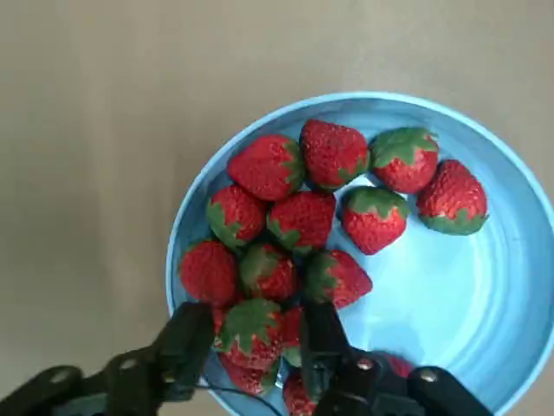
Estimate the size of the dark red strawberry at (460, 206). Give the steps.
Actual size ≈ 2.9 cm
Endpoints: (429, 184), (483, 222)
Size in pixels = √((483 - 429)² + (222 - 184)²) = 66 px
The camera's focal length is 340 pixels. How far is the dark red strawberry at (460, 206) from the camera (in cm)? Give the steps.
Depth = focal length × actual size / size in pixels = 340 × 2.9 / 66 = 14.9 cm
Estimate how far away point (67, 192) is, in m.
0.20
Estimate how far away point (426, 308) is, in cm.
18.7
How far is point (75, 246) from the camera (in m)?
0.21
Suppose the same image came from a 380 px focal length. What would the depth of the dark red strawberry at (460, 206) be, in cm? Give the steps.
Depth = focal length × actual size / size in pixels = 380 × 2.9 / 66 = 16.7 cm
